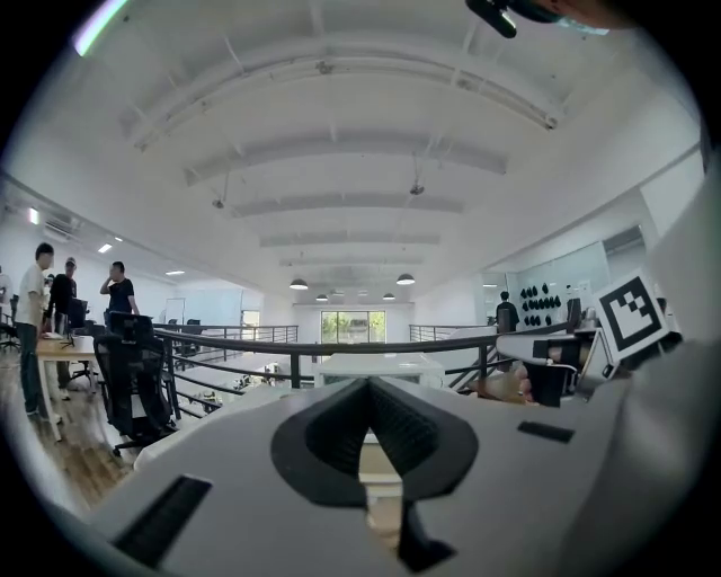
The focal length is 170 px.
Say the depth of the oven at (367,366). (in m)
0.515 metres

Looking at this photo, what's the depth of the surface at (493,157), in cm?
191.3 centimetres

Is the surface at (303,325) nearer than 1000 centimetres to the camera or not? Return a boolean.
True

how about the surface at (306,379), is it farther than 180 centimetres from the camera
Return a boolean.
False

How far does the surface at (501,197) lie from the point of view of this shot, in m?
2.504 metres

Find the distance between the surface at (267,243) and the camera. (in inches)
182.9 inches

